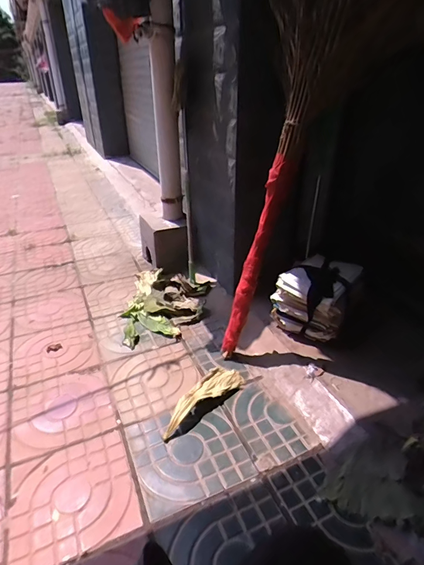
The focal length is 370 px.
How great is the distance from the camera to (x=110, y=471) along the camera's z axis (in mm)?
1011

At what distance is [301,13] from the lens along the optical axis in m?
0.990

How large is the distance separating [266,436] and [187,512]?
0.297 metres

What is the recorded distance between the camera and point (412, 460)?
91.8 cm

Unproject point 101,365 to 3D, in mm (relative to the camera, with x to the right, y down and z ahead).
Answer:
(-411, 307, 1370)

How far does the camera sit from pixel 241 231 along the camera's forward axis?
1.448 metres

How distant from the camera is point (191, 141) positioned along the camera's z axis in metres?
1.616

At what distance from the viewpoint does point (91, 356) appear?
1.412 meters

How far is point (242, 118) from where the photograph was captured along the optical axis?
1.260m

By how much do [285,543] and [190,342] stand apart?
0.925m

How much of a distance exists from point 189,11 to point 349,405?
167.2cm

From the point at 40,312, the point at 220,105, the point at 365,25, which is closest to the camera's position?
the point at 365,25

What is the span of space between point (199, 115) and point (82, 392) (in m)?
1.162

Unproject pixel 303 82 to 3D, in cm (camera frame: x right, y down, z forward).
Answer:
(25.0, -54.7, 100.8)

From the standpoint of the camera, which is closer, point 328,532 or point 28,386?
point 328,532

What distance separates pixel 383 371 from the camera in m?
1.207

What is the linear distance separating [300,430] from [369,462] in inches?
7.69

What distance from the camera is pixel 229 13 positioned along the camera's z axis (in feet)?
3.993

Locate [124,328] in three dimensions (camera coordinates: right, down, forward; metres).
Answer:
(-0.363, 0.193, 1.533)

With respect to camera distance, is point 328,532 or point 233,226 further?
point 233,226

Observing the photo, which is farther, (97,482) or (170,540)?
(97,482)

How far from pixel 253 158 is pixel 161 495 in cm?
105.6

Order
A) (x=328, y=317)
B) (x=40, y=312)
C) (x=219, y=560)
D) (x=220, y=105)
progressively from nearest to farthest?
(x=219, y=560) < (x=328, y=317) < (x=220, y=105) < (x=40, y=312)
